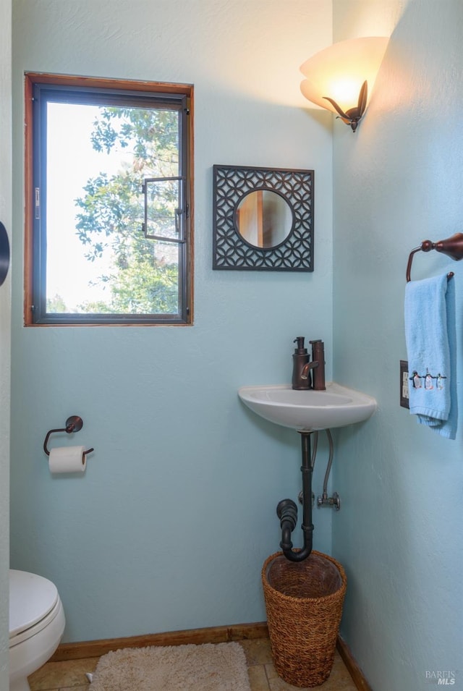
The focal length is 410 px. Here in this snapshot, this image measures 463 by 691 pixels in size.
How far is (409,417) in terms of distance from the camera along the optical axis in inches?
47.4

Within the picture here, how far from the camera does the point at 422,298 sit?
0.99m

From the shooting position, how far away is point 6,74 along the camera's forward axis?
1.07 metres

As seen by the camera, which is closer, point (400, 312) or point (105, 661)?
point (400, 312)

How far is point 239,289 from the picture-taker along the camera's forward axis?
1.73m

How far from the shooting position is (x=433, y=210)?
1082mm

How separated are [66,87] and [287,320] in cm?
133

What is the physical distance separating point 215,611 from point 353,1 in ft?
8.15

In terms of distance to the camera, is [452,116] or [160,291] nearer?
[452,116]

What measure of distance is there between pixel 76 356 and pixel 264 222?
3.14 feet

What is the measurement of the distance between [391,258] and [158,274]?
95cm

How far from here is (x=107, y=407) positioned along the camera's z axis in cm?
166

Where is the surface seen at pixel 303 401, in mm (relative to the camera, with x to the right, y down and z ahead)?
(289, 227, 1635)

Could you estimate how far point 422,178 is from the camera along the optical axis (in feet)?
3.71

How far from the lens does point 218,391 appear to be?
1718 millimetres

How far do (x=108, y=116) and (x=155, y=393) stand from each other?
1184mm

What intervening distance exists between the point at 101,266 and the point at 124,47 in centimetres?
88

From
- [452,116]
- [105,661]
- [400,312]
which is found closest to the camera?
[452,116]

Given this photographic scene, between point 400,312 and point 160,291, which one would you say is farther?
point 160,291

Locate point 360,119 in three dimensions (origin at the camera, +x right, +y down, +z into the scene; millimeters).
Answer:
(476, -832, 1498)

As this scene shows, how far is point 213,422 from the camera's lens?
5.62ft

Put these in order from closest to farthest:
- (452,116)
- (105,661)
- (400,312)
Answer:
(452,116)
(400,312)
(105,661)

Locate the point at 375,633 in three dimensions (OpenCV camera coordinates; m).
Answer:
(0.49, 0.99, 1.39)
